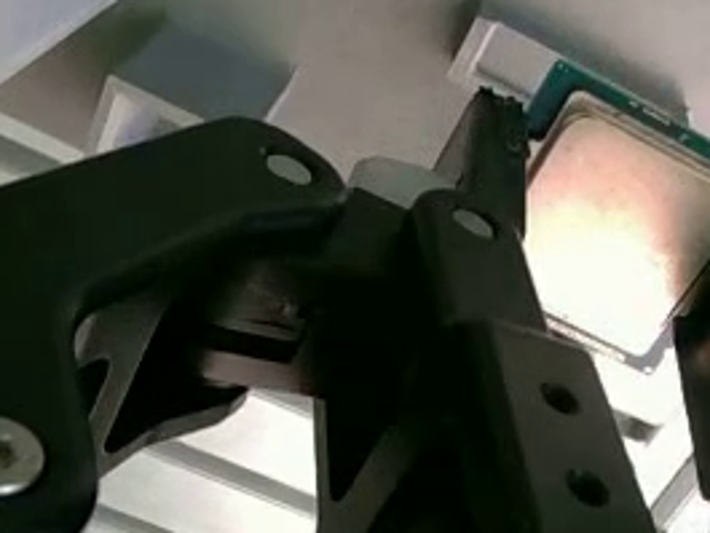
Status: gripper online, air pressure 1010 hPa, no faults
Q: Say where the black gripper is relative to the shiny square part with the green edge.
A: The black gripper is next to the shiny square part, with a finger along its left side.
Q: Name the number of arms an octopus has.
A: Eight arms
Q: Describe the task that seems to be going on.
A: A robot gripper seems to be picking up or placing a computer chip.
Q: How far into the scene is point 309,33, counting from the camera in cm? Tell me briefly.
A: Maybe 26.8 cm.
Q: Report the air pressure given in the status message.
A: 1010 hPa
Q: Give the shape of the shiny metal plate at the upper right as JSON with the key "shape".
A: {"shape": "square with rounded corners"}
